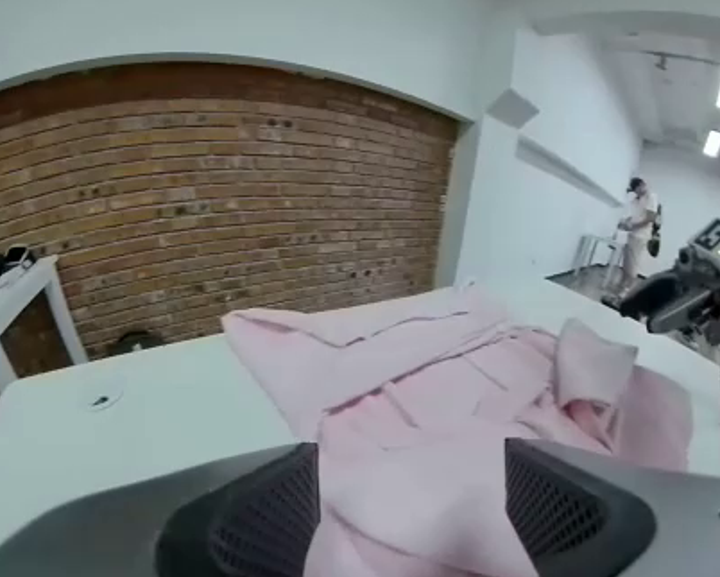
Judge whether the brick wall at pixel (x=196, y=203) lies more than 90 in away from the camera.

nope

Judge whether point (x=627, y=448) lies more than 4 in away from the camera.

yep

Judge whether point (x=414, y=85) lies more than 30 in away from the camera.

yep

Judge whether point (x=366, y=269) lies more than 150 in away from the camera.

nope

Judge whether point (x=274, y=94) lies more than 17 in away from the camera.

yep

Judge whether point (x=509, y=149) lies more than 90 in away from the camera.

nope

